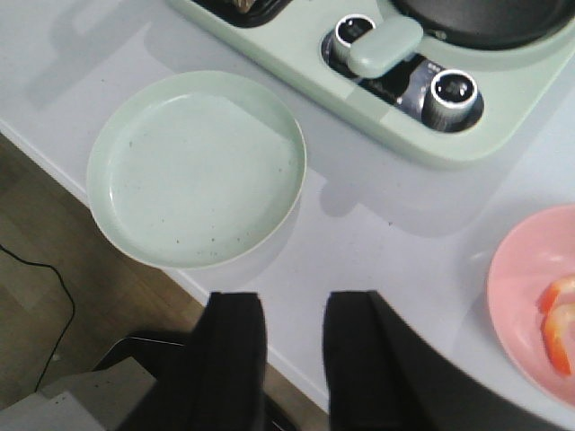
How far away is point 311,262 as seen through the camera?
1.160 ft

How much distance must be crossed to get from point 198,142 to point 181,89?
55 millimetres

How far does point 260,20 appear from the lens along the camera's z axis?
0.37m

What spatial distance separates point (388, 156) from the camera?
0.38 m

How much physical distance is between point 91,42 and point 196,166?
0.19 m

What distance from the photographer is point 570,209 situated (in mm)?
296

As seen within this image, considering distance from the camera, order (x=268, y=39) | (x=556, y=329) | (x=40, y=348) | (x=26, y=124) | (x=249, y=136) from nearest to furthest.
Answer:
(x=556, y=329) < (x=268, y=39) < (x=249, y=136) < (x=26, y=124) < (x=40, y=348)

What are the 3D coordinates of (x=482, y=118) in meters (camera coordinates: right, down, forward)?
(0.144, -0.063, 0.324)

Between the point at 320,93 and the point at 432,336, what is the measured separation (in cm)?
20.4

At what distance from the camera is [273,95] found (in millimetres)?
387

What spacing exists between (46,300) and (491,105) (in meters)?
1.21

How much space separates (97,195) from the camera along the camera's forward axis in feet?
1.22

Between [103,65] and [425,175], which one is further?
[103,65]

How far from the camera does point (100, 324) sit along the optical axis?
1157 mm

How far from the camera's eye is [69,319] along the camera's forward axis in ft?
3.83

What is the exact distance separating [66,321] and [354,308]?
4.087 ft

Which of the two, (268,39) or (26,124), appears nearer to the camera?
(268,39)

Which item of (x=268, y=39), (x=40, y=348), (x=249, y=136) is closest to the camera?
(x=268, y=39)

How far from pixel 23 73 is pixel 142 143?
0.16m

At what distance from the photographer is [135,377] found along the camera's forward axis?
2.913 ft

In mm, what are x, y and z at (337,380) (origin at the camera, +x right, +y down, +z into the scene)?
(10, 32, 82)

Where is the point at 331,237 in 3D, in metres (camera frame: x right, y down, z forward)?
(0.038, 0.026, 0.360)
